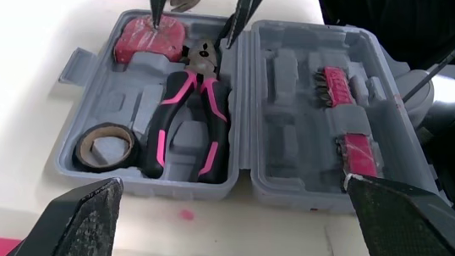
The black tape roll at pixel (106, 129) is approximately 4.3 centimetres in width.
